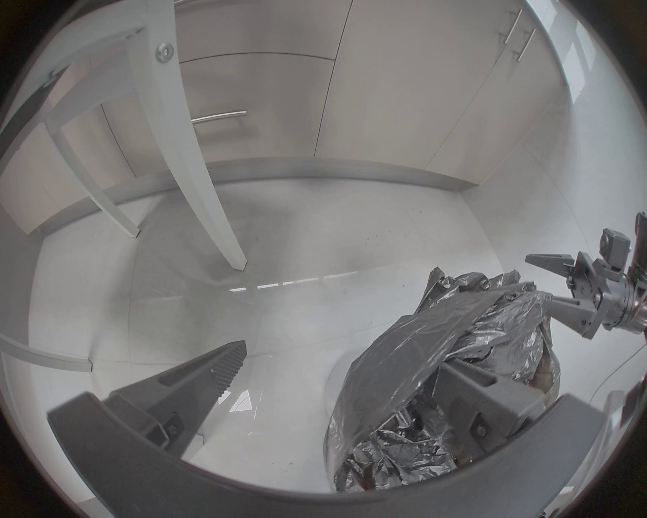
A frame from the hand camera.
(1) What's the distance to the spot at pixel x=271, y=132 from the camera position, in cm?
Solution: 30.9
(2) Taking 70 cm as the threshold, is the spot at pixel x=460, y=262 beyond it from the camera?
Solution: No
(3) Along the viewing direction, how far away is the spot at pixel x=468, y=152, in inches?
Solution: 17.0
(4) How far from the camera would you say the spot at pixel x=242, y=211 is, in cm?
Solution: 41.4
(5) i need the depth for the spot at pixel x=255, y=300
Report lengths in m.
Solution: 0.332
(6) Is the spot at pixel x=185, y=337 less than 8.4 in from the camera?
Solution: No
